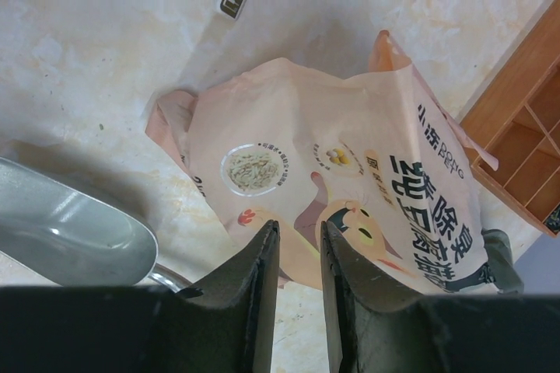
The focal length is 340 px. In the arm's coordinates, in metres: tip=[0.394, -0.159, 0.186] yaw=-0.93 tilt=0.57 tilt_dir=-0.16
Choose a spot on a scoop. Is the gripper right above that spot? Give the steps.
Scoop: pixel (77, 240)
Where the gripper would land: (234, 146)
Error right in the picture ~ -0.128 m
Error up in the picture ~ -0.089 m
Picture right, in the arm's axes = (cos(yaw), sin(yaw)) = (cos(-0.93), sin(-0.93)) = (0.598, -0.802)
Picture up, in the arm's axes = (-sin(yaw), cos(yaw)) = (0.802, 0.598)
Move = error right * picture right + error up * picture up = -0.128 * (0.598, -0.802) + (-0.089) * (0.802, 0.598) = (-0.148, 0.049) m
Target = tip + move = (0.394, -0.159) + (-0.148, 0.049) = (0.246, -0.110) m
Length of the move = sqrt((-0.148)**2 + 0.049**2) = 0.156 m
Lined up (within 0.02 m)? 0.156 >= 0.02, so no
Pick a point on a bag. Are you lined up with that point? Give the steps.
Bag: pixel (306, 148)
Where the gripper would land: (234, 146)
Error right in the picture ~ 0.044 m
Error up in the picture ~ 0.001 m
Picture right, in the arm's axes = (cos(yaw), sin(yaw)) = (cos(-0.93), sin(-0.93)) = (0.598, -0.802)
Picture up, in the arm's axes = (-sin(yaw), cos(yaw)) = (0.802, 0.598)
Move = error right * picture right + error up * picture up = 0.044 * (0.598, -0.802) + 0.001 * (0.802, 0.598) = (0.027, -0.035) m
Target = tip + move = (0.394, -0.159) + (0.027, -0.035) = (0.421, -0.194) m
Length of the move = sqrt(0.027**2 + (-0.035)**2) = 0.044 m
Lined up (within 0.02 m)? 0.044 >= 0.02, so no
